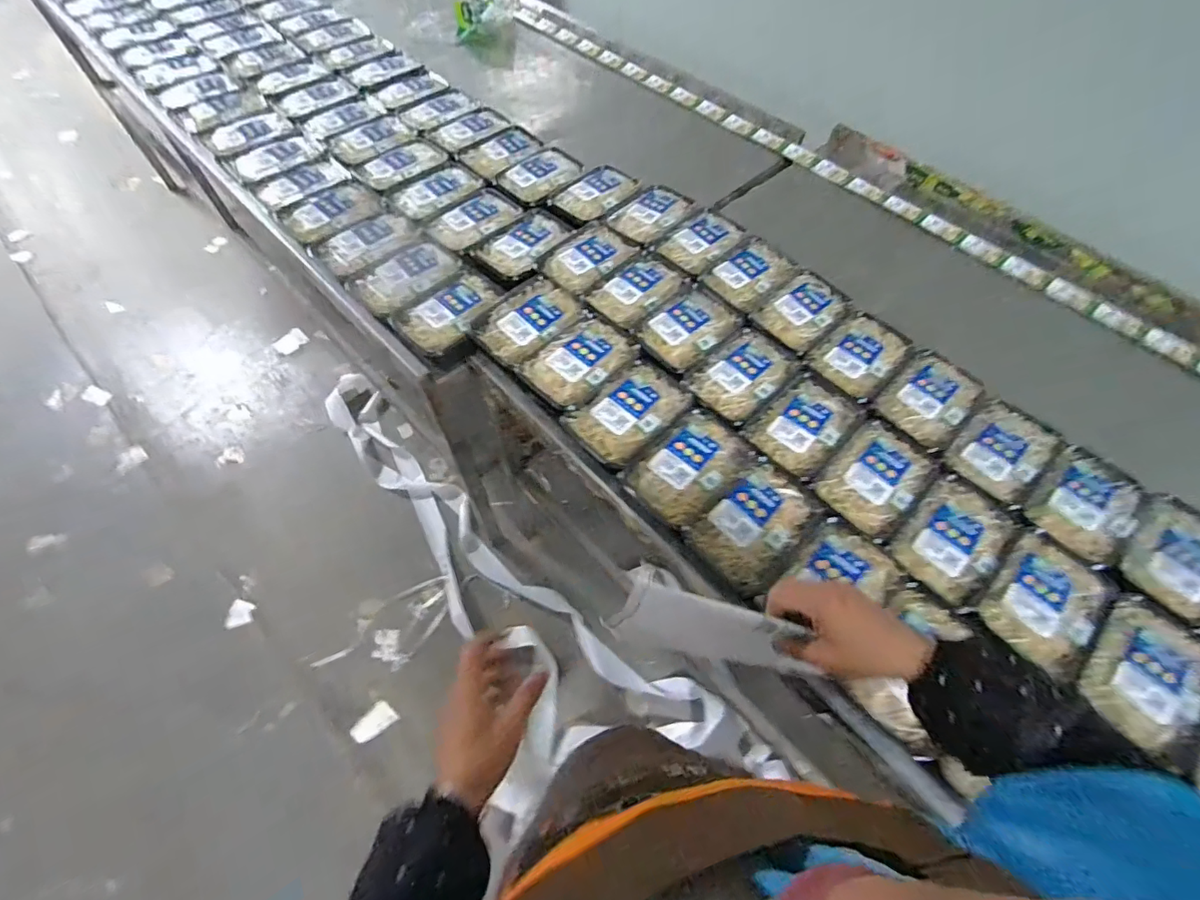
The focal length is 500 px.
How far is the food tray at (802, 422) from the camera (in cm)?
77.0
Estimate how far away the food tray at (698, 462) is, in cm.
71.3
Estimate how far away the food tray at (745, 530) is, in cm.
67.8
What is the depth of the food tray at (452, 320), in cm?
86.3
